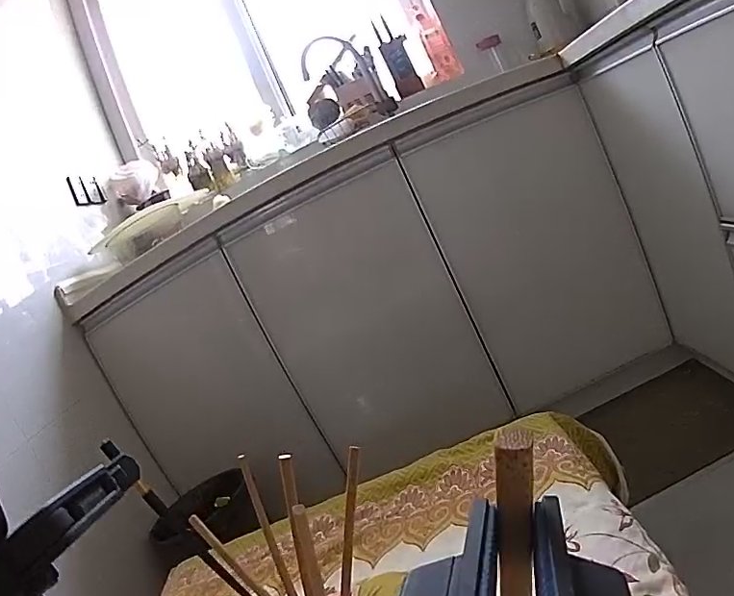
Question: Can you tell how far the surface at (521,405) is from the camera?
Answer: 125.9 centimeters

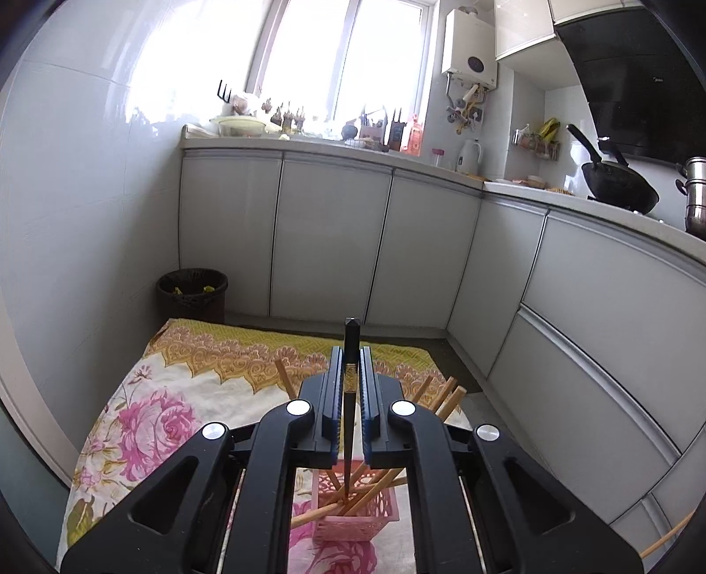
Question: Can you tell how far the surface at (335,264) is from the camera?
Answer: 104.1 centimeters

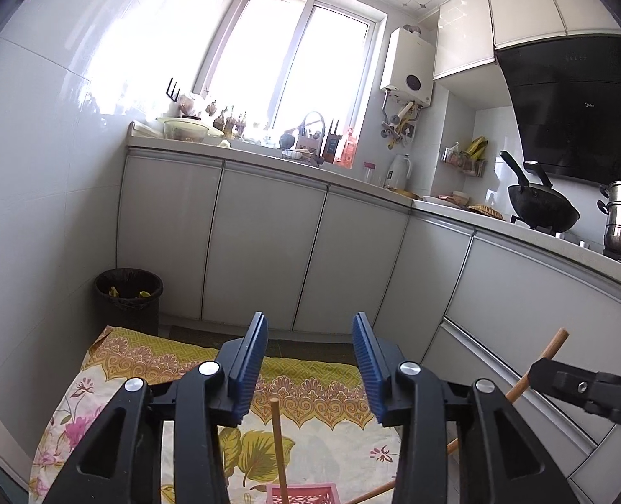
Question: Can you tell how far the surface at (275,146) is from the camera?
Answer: 144.7 centimeters

